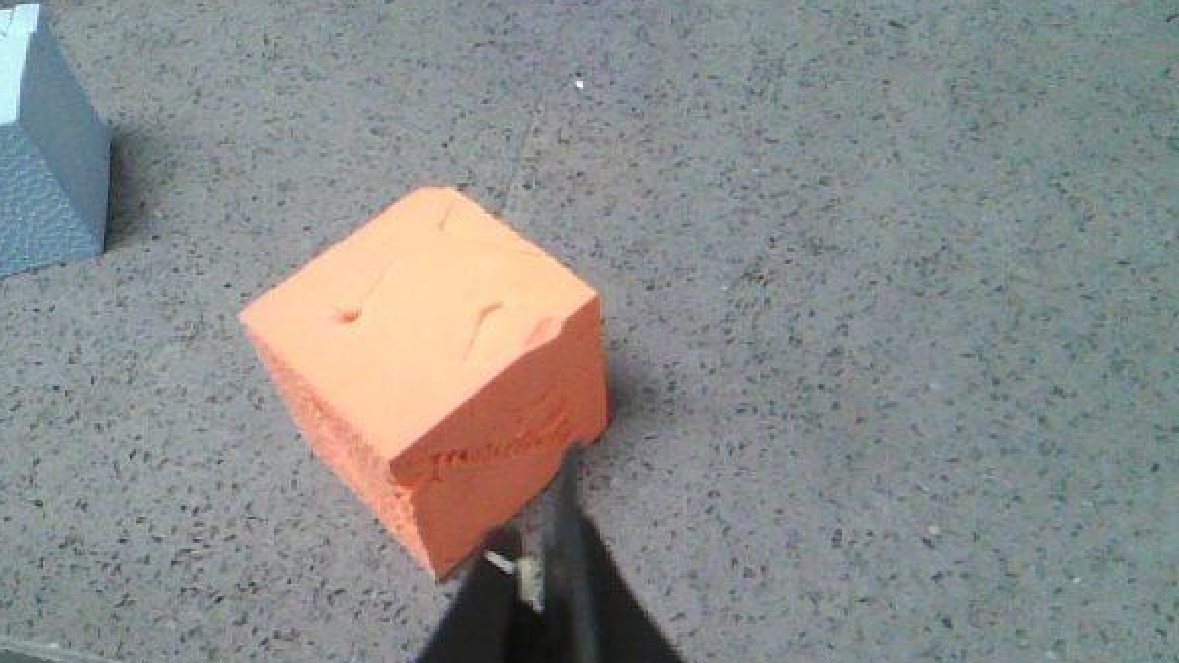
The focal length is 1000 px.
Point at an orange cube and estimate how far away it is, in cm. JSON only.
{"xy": [431, 350], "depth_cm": 22.3}
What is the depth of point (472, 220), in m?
0.247
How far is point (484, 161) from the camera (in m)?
0.349
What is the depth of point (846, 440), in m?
0.266
